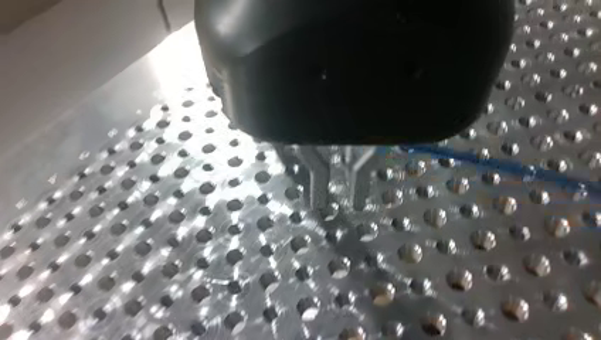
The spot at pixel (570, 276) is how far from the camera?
The estimated depth of the spot at pixel (570, 276) from the camera is 15.4 cm.
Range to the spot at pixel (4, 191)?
The camera sees the spot at pixel (4, 191) at a depth of 23.7 cm.
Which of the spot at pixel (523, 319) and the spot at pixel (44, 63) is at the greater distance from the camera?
Of the spot at pixel (523, 319) and the spot at pixel (44, 63), the one farther from the camera is the spot at pixel (44, 63).
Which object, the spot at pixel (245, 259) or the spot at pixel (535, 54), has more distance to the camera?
Of the spot at pixel (245, 259) and the spot at pixel (535, 54), the more remote from the camera is the spot at pixel (535, 54).
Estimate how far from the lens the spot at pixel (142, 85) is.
Looking through the camera, the spot at pixel (142, 85) is about 28.1 cm away.
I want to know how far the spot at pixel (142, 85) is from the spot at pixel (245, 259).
The estimated distance from the spot at pixel (245, 259) to the spot at pixel (142, 85) is 15.9 cm.
